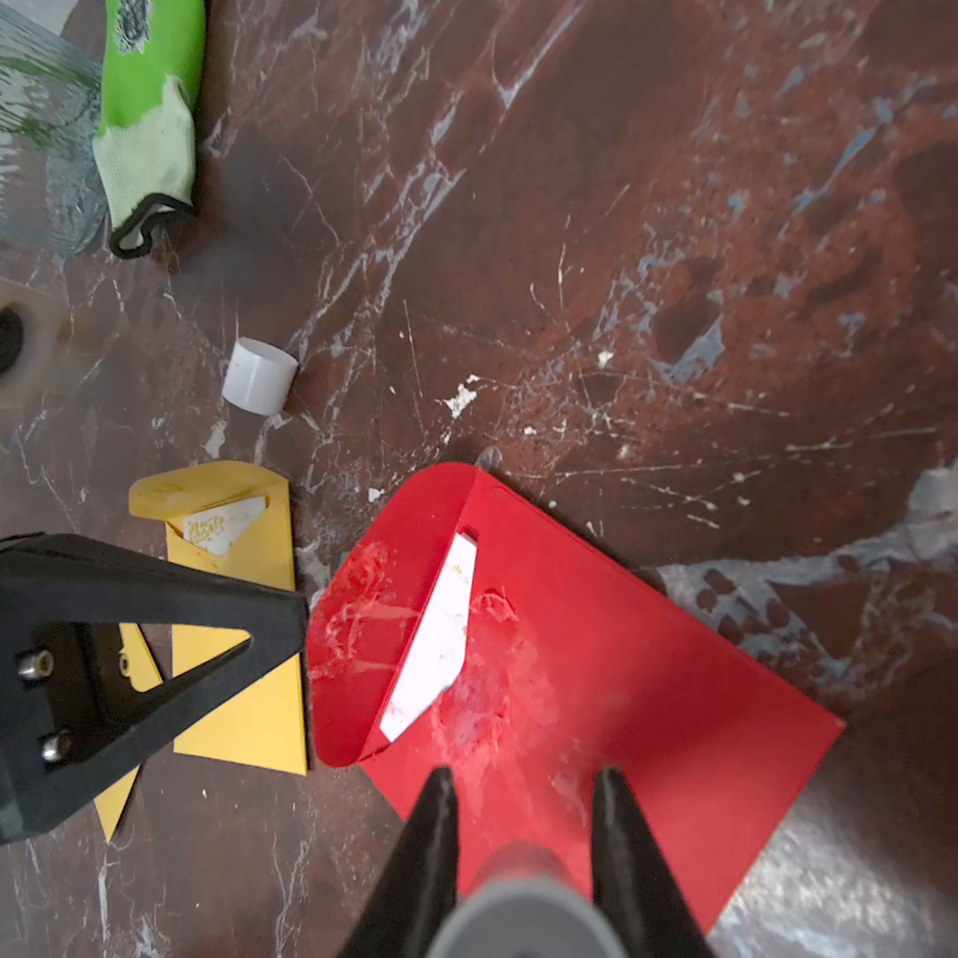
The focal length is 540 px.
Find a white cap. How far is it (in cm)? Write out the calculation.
Position in the image: (260, 376)
Edges: (245, 411), (270, 345)
Size in pixels = √((270 - 245)² + (411 - 345)²) = 71 px
Actual size ≈ 2.7 cm
Distance = focal length × actual size / size in pixels = 540 × 2.7 / 71 = 20.5 cm
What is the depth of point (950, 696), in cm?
10.5
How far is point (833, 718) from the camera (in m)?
0.116
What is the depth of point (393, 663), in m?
0.178
